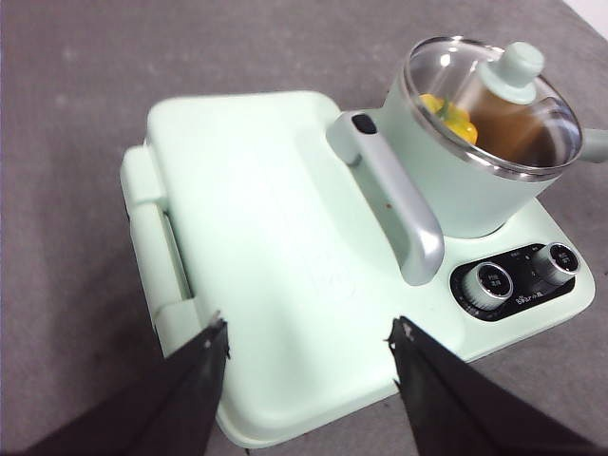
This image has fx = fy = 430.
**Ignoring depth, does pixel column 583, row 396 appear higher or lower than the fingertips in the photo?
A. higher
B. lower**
B. lower

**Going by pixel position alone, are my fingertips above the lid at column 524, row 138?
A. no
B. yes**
A. no

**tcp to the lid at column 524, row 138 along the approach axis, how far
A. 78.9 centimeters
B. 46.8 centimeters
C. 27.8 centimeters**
C. 27.8 centimeters

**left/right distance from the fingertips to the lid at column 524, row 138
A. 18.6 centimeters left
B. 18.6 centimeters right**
B. 18.6 centimeters right

